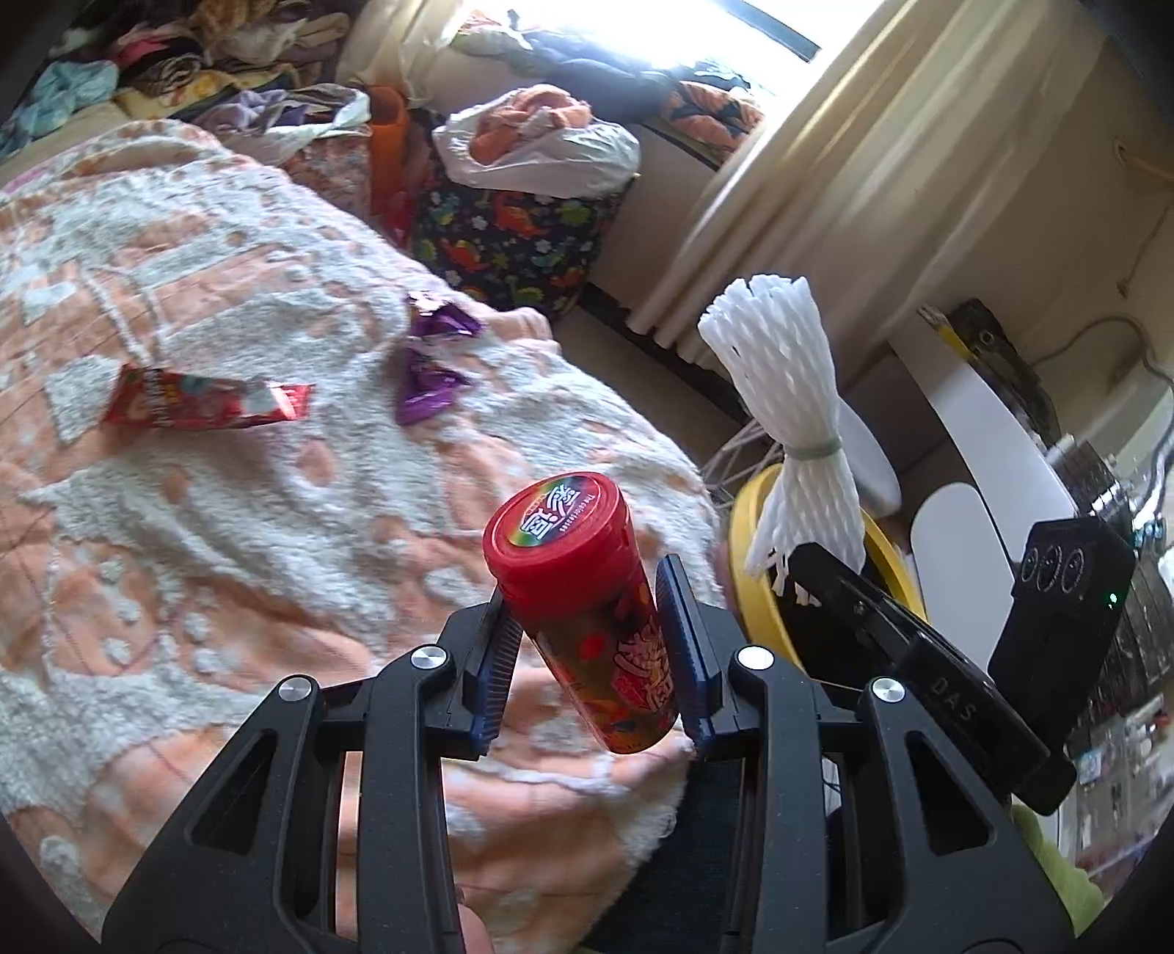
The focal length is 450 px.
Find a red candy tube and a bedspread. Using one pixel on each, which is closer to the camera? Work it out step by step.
Red candy tube: pixel (580, 602), depth ≈ 9.0 cm
Bedspread: pixel (220, 514), depth ≈ 13.6 cm
Compare the depths: 9.0 < 13.6
Closer: red candy tube
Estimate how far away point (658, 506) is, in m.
0.285
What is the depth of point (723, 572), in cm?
28.6
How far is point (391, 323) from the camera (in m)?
0.244
